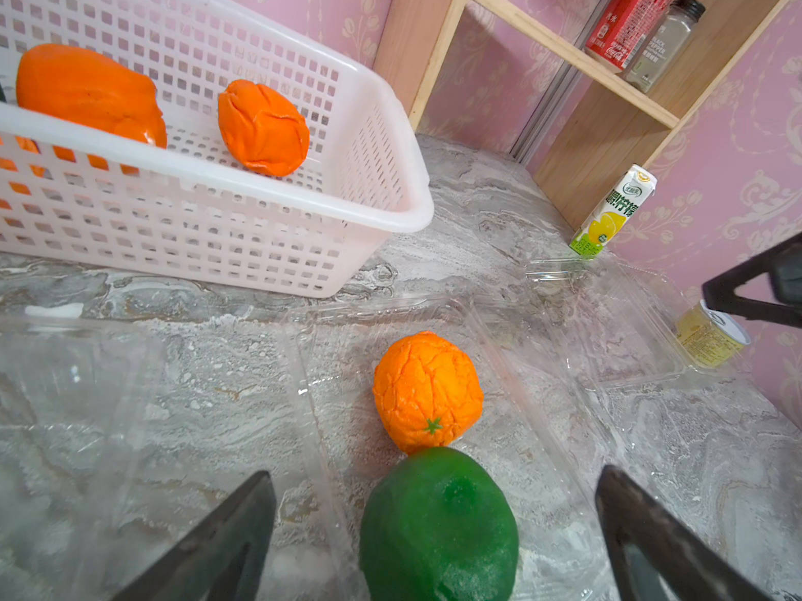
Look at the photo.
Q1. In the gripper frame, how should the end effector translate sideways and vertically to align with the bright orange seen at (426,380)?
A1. left: 0.6 centimetres and down: 4.0 centimetres

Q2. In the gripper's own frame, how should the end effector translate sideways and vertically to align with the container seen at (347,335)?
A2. left: 6.7 centimetres and down: 5.8 centimetres

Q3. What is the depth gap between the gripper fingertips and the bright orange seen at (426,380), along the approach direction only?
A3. approximately 8.6 centimetres

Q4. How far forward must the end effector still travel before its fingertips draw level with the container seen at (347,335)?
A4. approximately 15.3 centimetres

